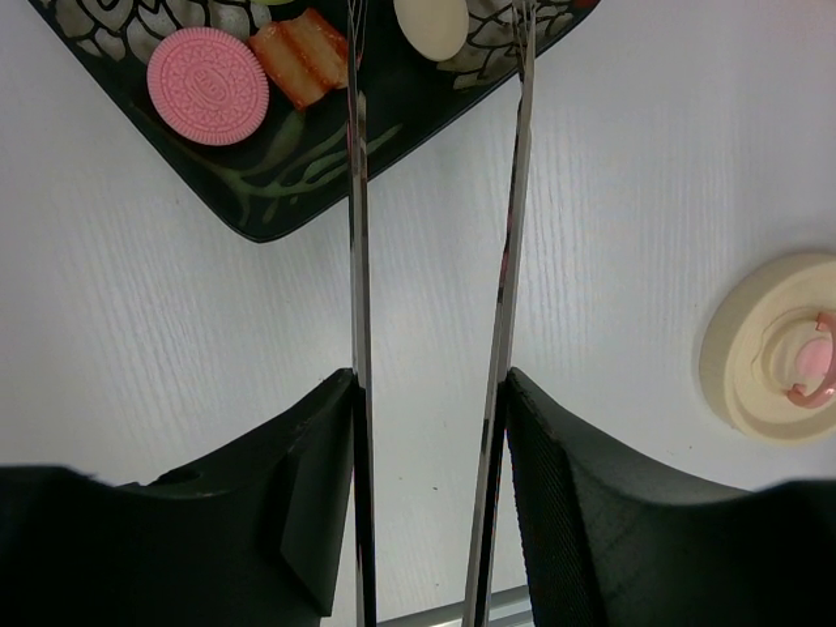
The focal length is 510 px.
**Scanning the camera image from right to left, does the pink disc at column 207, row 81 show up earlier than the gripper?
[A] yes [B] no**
B

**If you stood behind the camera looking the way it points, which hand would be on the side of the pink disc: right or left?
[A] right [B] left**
B

